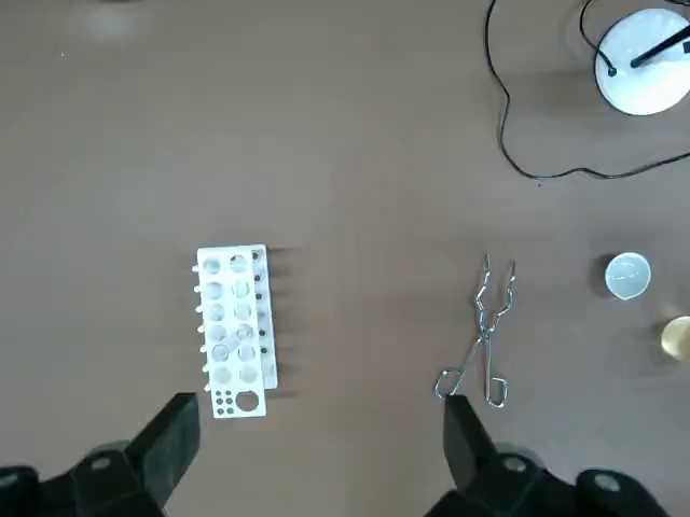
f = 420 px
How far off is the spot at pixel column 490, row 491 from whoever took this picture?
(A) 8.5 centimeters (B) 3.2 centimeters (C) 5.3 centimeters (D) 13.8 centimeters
(A)
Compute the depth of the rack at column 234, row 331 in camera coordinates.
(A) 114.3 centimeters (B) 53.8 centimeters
(B)
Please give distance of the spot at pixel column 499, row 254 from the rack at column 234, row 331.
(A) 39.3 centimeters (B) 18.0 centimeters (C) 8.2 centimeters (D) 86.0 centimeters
(A)
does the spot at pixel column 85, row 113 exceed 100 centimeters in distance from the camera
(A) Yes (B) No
(B)
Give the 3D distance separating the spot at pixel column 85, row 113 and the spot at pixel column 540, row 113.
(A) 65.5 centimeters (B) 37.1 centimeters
(A)
